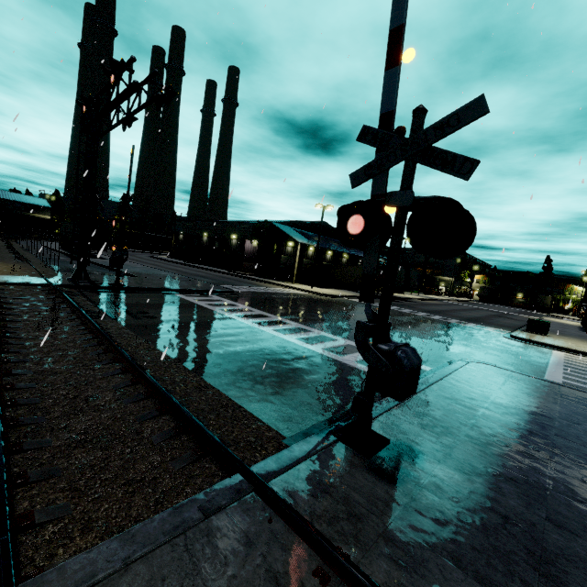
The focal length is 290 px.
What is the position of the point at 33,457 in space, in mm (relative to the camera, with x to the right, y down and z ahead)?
(-3172, 1997, 3580)

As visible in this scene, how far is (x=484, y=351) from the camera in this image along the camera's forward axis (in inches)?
575

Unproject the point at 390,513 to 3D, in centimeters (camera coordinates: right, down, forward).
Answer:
(112, 254, 339)

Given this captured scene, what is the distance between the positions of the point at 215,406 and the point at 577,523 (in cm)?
536

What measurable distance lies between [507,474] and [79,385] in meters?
7.37

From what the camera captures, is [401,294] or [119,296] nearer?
[119,296]

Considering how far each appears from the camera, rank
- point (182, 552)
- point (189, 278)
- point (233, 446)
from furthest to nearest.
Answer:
point (189, 278)
point (233, 446)
point (182, 552)

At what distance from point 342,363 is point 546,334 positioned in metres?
21.9

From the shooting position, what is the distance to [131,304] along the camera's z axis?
528 inches

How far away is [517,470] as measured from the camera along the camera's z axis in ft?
15.1

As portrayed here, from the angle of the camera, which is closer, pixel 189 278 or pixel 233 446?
pixel 233 446

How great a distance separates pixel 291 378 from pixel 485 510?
4.69m

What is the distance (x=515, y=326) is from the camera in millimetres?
29344

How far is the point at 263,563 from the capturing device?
2619 mm

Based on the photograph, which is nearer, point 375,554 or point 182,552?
point 182,552

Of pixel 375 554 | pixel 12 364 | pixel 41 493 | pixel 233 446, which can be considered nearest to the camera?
pixel 375 554

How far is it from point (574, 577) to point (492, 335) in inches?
830

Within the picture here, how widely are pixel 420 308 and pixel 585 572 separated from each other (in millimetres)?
32283

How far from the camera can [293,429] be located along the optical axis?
528 cm

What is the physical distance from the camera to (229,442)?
4367mm

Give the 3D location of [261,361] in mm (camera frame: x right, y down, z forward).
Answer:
(-917, 1981, 8508)

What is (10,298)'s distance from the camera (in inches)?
433

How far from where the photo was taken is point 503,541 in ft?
10.6
